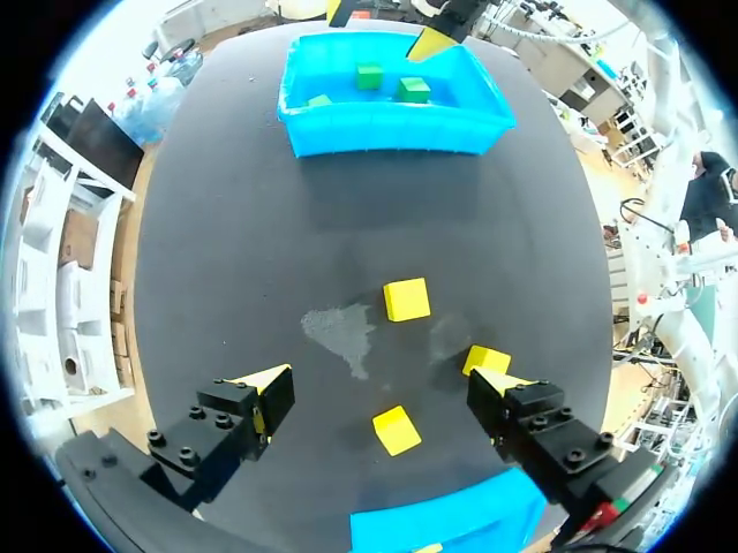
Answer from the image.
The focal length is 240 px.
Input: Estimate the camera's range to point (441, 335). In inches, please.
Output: 9
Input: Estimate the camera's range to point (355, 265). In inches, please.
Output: 9
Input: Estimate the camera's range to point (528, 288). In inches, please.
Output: 9
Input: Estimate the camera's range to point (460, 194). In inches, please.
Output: 9
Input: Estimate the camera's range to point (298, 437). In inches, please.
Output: 7
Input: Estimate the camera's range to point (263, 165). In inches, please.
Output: 8
